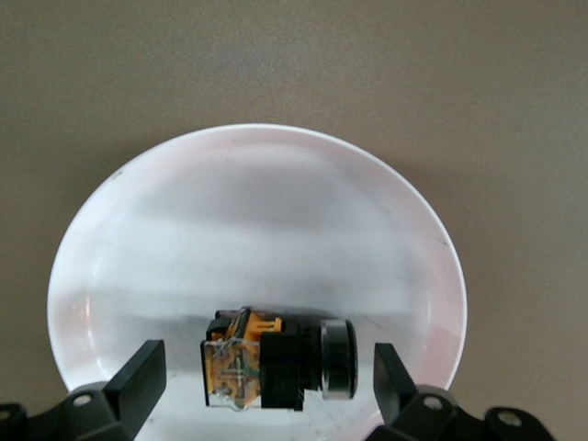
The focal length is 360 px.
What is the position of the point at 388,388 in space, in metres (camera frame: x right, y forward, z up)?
(0.033, 0.126, -0.059)

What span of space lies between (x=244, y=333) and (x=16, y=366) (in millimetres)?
126

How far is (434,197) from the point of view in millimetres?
166

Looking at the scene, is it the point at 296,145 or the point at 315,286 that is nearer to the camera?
the point at 296,145

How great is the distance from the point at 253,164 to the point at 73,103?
0.266 ft

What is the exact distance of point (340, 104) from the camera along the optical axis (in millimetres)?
155

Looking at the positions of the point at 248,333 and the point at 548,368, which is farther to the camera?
the point at 548,368

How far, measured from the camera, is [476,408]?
0.196 metres

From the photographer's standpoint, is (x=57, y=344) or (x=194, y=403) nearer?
(x=57, y=344)

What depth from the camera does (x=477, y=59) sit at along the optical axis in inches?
5.97

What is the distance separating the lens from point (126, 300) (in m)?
0.171

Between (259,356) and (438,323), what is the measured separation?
8.7 centimetres

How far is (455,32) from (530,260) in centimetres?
11.4

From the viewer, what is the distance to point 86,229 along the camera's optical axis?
0.148 metres

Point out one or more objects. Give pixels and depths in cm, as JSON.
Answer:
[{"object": "switch", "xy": [253, 367], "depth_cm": 15.2}]

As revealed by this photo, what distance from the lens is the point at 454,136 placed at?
0.159m

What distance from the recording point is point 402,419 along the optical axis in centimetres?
9.7

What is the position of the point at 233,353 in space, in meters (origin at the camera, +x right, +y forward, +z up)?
(-0.026, 0.151, -0.056)
